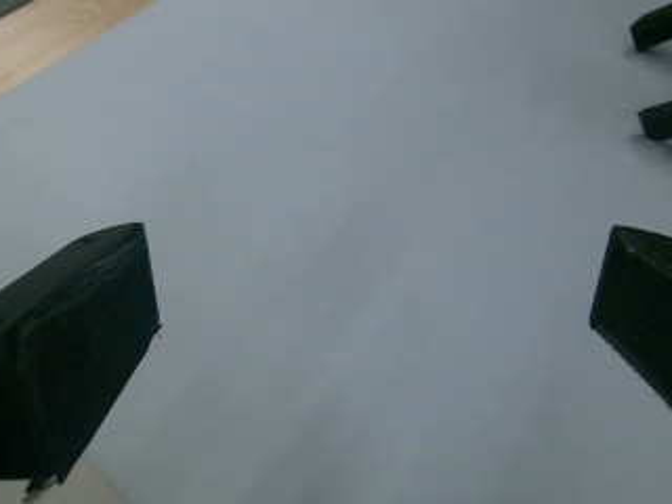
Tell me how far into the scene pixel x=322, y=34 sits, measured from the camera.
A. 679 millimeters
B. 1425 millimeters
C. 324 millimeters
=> C
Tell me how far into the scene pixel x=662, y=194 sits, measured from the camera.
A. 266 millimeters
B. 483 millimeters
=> A
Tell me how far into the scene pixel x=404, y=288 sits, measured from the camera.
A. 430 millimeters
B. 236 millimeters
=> B
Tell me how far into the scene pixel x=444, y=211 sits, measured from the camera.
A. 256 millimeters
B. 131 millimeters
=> A
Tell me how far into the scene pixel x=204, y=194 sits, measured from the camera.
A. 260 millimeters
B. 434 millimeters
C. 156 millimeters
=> A
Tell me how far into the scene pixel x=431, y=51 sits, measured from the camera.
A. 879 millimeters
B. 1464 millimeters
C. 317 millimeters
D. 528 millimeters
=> C
